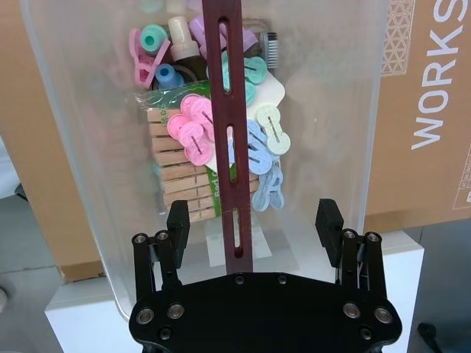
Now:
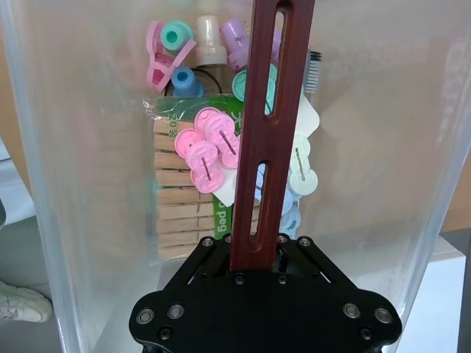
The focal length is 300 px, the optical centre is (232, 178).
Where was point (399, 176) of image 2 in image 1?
[374, 175]
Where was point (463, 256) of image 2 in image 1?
[422, 249]
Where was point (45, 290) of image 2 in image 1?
[1, 281]
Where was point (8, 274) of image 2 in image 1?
out of view
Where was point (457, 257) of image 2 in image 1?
[417, 249]
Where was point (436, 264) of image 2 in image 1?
[399, 256]
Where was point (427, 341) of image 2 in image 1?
hidden
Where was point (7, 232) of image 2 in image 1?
out of view
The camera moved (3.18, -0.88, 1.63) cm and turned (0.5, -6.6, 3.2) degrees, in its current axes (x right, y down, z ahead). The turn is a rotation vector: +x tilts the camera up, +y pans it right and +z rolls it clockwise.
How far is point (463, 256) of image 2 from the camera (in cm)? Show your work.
Same point in image 1: (422, 249)
Lens distortion: small
Without the rotation = (422, 249) rotated by (-0.5, 6.6, -3.2) degrees = (479, 245)
Disparity in x = 479 − 463 = 16 px
Pixels from centre = 479 − 232 = 247 px
Depth = (focal length × move right − pixels from centre × move ahead) ÷ disparity = (300 × 3.18 − 247 × 1.63) ÷ 16 = (954 − 402.61) ÷ 16 = 551.39 ÷ 16 = 34.5 cm
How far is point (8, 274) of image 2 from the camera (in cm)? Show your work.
Same point in image 1: out of view, so can't triangulate
Estimated depth ≈ 103.9 cm
